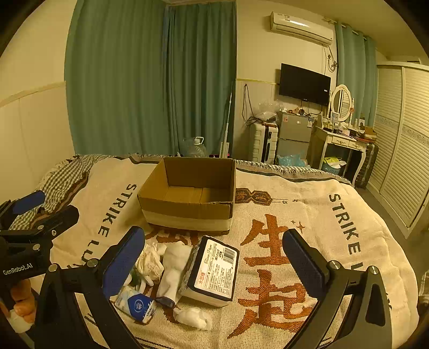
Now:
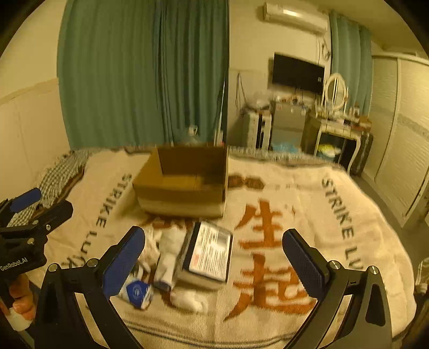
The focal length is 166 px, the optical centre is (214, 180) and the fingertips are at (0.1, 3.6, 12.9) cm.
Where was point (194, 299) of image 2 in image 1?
[198, 317]
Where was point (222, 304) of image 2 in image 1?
[227, 321]
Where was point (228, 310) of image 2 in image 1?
[233, 327]
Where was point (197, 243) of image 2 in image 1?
[203, 260]
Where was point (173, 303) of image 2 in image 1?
[176, 319]
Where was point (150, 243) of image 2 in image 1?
[153, 257]
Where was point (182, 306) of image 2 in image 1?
[186, 322]
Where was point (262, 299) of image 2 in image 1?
[267, 317]
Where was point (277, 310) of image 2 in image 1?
[282, 327]
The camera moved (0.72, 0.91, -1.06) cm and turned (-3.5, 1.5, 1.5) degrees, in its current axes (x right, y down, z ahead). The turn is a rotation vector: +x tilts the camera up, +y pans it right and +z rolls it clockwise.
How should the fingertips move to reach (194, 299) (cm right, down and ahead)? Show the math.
Match in image 1: (198, 317)
Lens distortion: too large to triangulate
Depth ≈ 21.1 cm
Right of the camera ≈ -3.1 cm
Down from the camera ≈ 19.0 cm
From the fingertips = (right, down, depth) - fingertips = (-3.1, 19.0, 21.1) - (0.1, 3.6, 12.9) = (-3.2, 15.4, 8.2) cm
Would the fingertips close on that exact spot? no
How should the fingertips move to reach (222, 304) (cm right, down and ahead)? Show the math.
Match in image 1: (227, 321)
Lens distortion: too large to triangulate
Depth ≈ 22.8 cm
Right of the camera ≈ 1.5 cm
Down from the camera ≈ 21.6 cm
From the fingertips = (right, down, depth) - fingertips = (1.5, 21.6, 22.8) - (0.1, 3.6, 12.9) = (1.4, 18.0, 9.9) cm
Would the fingertips close on that exact spot? no
